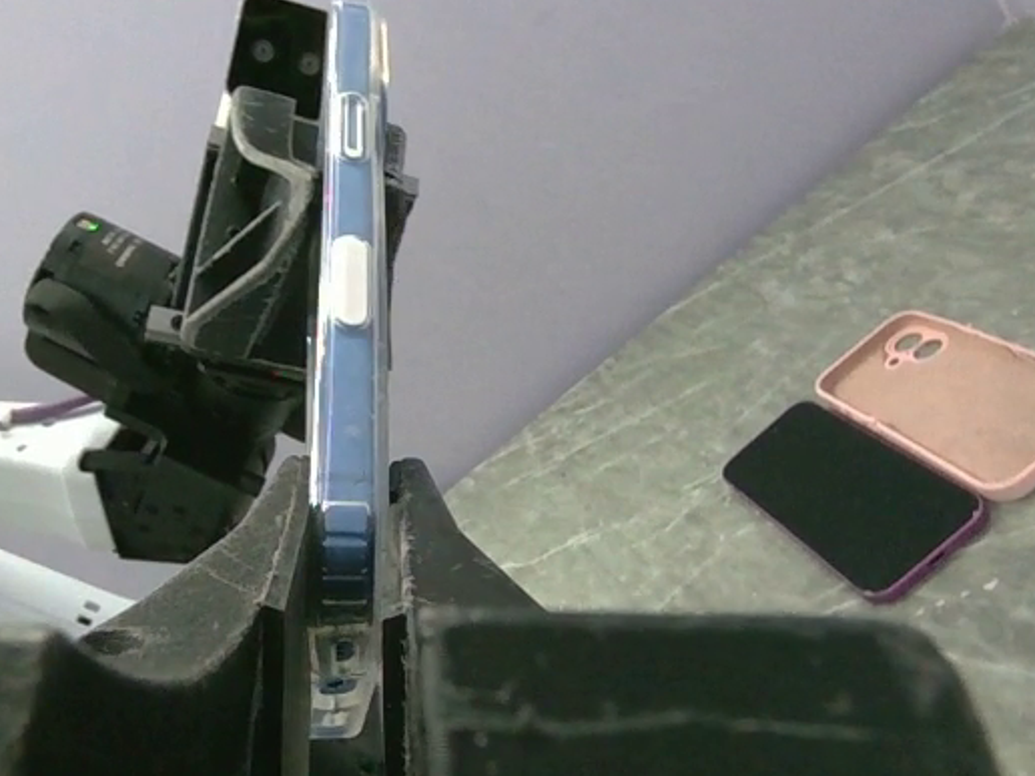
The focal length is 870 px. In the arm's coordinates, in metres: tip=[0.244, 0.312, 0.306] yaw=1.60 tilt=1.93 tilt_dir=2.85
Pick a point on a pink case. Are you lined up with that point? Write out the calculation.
Pink case: at (981, 406)
Spot straight below the gripper: below the picture
Error right in the picture ≈ 0.161 m
Error up in the picture ≈ 0.272 m
Picture right, in the arm's axes = (cos(yaw), sin(yaw)) = (cos(1.60), sin(1.60)) = (-0.029, 1.000)
Picture up, in the arm's axes = (-sin(yaw), cos(yaw)) = (-1.000, -0.029)
Move = error right × picture right + error up × picture up = 0.161 × (-0.029, 1.000) + 0.272 × (-1.000, -0.029) = (-0.277, 0.153) m
Goal = tip + move = (0.244, 0.312) + (-0.277, 0.153) = (-0.033, 0.465) m
Distance to move = √((-0.277)² + 0.153²) = 0.316 m
Lined up (within 0.02 m)? 0.316 ≥ 0.02, so no
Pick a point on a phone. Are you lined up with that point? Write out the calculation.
Phone: at (875, 512)
Spot straight below the gripper: below the picture
Error right in the picture ≈ 0.086 m
Error up in the picture ≈ 0.247 m
Picture right, in the arm's axes = (cos(yaw), sin(yaw)) = (cos(1.60), sin(1.60)) = (-0.029, 1.000)
Picture up, in the arm's axes = (-sin(yaw), cos(yaw)) = (-1.000, -0.029)
Move = error right × picture right + error up × picture up = 0.086 × (-0.029, 1.000) + 0.247 × (-1.000, -0.029) = (-0.249, 0.079) m
Goal = tip + move = (0.244, 0.312) + (-0.249, 0.079) = (-0.005, 0.391) m
Distance to move = √((-0.249)² + 0.079²) = 0.261 m
Lined up (within 0.02 m)? 0.261 ≥ 0.02, so no
